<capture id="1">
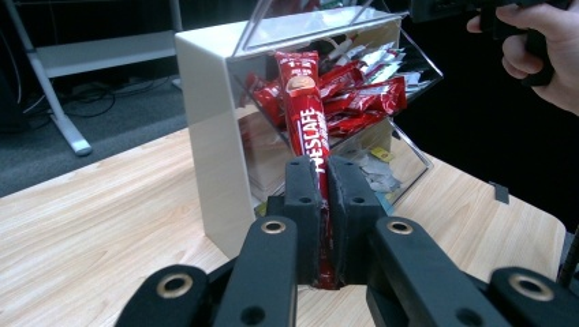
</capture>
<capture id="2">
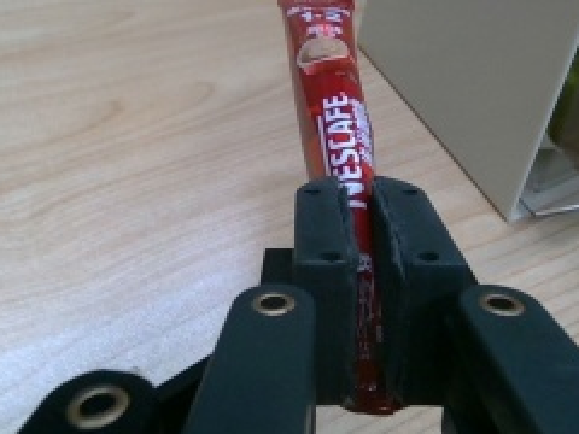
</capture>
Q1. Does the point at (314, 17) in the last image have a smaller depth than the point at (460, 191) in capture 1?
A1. yes

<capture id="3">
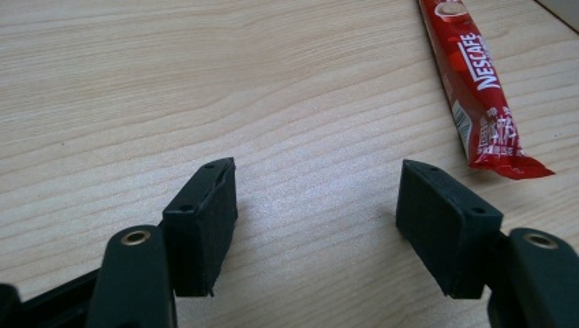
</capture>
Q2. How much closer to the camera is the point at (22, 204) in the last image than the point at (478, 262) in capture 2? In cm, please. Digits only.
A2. 9.6

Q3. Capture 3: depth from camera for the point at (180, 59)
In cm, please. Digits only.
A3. 14.8

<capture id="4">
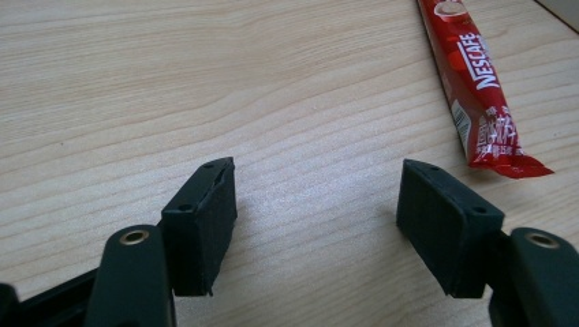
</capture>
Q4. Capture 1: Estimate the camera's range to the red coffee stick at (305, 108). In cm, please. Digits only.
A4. 14.0

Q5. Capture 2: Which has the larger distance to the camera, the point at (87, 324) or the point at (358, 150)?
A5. point at (87, 324)

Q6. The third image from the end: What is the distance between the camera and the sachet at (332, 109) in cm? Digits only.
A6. 12.9

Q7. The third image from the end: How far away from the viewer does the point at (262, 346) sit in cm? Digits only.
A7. 6.1

